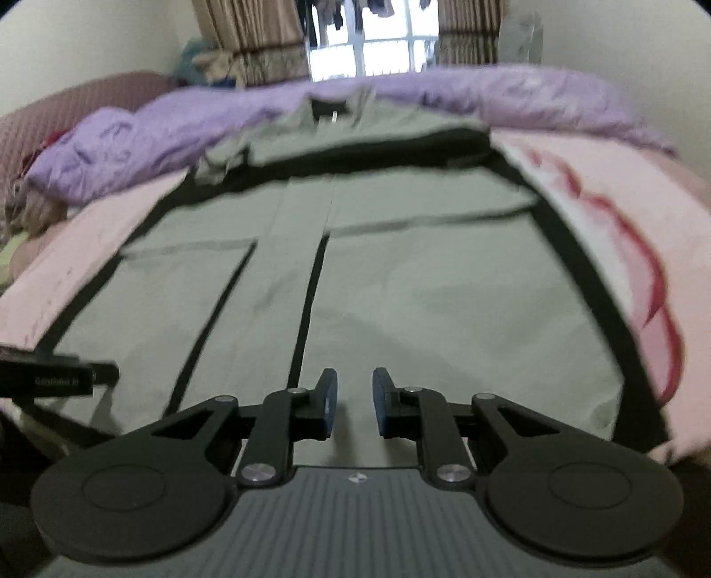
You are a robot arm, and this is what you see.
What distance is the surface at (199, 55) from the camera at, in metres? Roughly 1.886 m.
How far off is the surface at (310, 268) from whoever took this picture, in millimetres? Roughly 261 mm.
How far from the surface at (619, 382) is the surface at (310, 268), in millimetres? Roughly 231 mm.
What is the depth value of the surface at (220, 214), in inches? Roughly 15.0 in.
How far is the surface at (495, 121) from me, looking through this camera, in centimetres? Roughly 52.8 cm.
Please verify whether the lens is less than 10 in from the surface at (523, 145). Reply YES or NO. NO.
